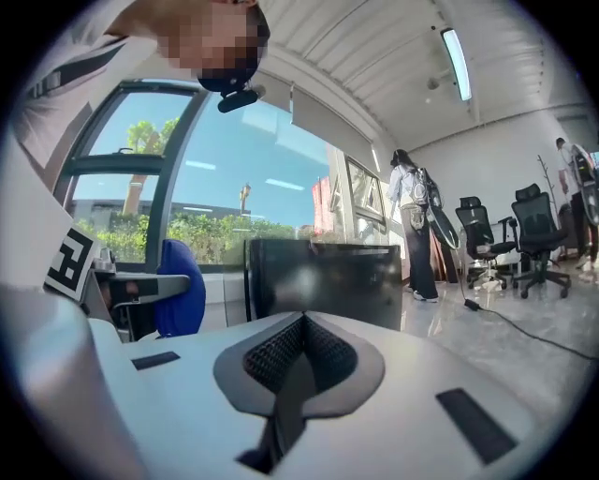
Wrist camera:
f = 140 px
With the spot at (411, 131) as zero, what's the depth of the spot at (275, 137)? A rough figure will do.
-0.8 meters

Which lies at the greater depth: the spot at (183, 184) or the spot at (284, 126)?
the spot at (284, 126)

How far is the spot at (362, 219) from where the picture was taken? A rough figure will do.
2.0 meters

